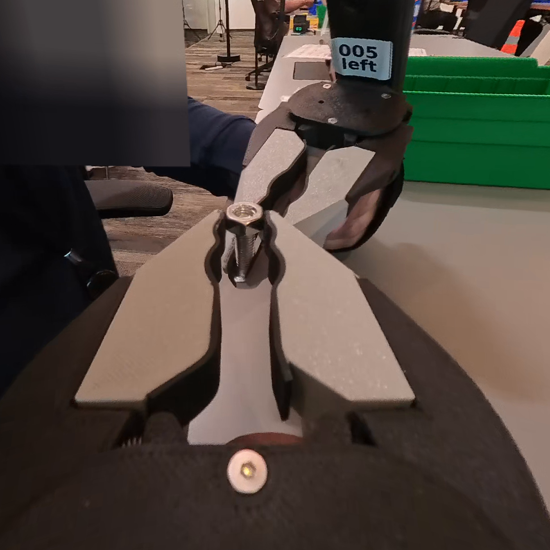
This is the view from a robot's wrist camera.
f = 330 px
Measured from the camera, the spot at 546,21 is three hundred fifty-seven centimetres away.
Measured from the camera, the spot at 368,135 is nineteen centimetres away.
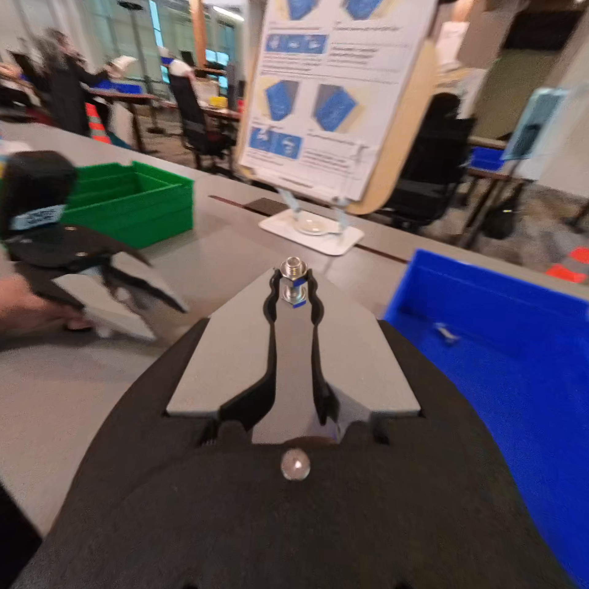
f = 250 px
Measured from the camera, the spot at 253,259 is forty-nine centimetres away.
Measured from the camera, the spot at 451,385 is seven centimetres away.
